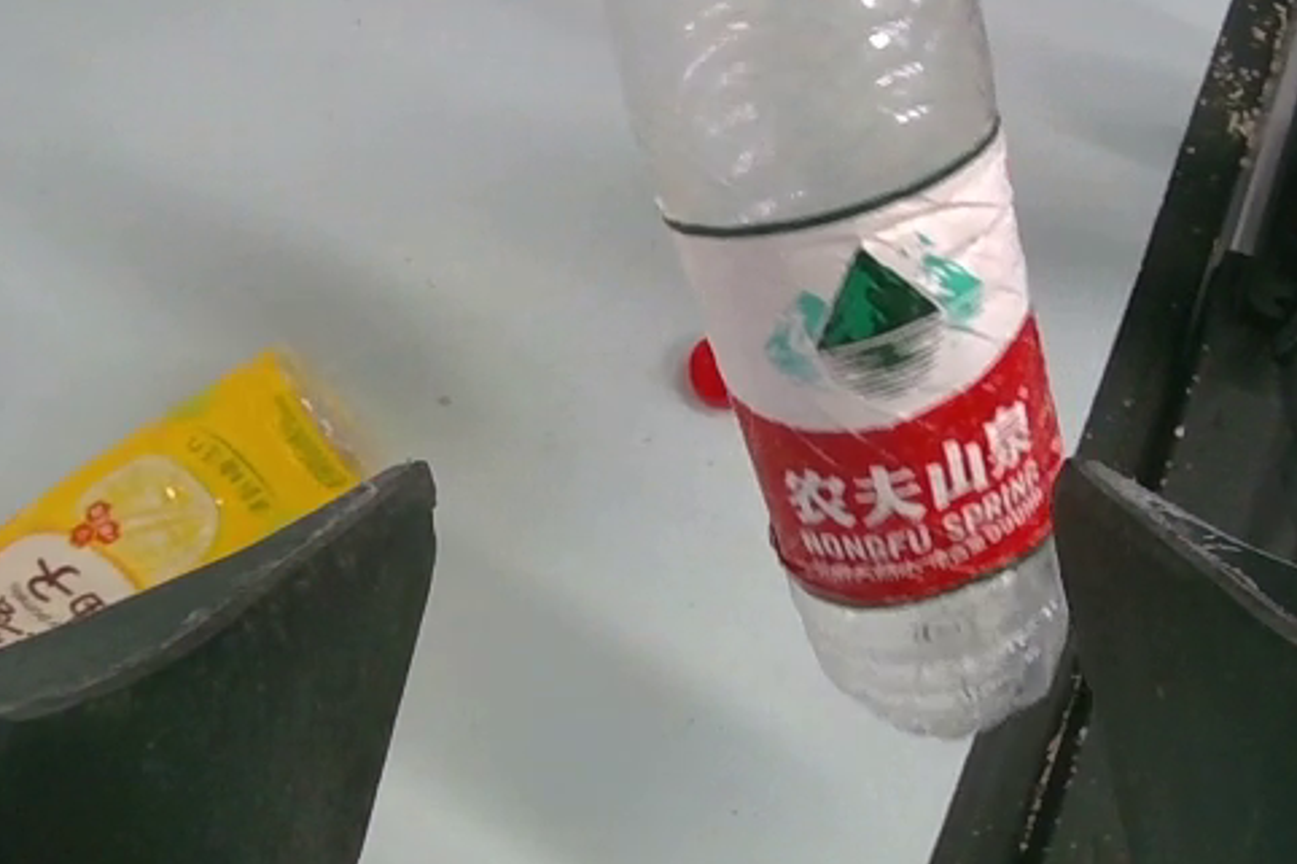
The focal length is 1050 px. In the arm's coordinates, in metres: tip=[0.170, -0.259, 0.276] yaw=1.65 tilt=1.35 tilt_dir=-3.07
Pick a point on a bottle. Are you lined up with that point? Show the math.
Bottle: pixel (792, 14)
Where the gripper would land if lowered straight down: (731, 737)
Gap right in the image ≈ 0.007 m
Gap up in the image ≈ 0.067 m
Image right, in the arm's axes = (cos(yaw), sin(yaw)) = (cos(1.65), sin(1.65)) = (-0.079, 0.997)
Image up, in the arm's axes = (-sin(yaw), cos(yaw)) = (-0.997, -0.079)
Move = gap right · image right + gap up · image up = 0.007 · (-0.079, 0.997) + 0.067 · (-0.997, -0.079) = (-0.067, 0.002) m
Target = tip + move = (0.170, -0.259) + (-0.067, 0.002) = (0.103, -0.257) m
Distance to move = √((-0.067)² + 0.002²) = 0.067 m
Lined up (within 0.02 m)? 0.067 ≥ 0.02, so no
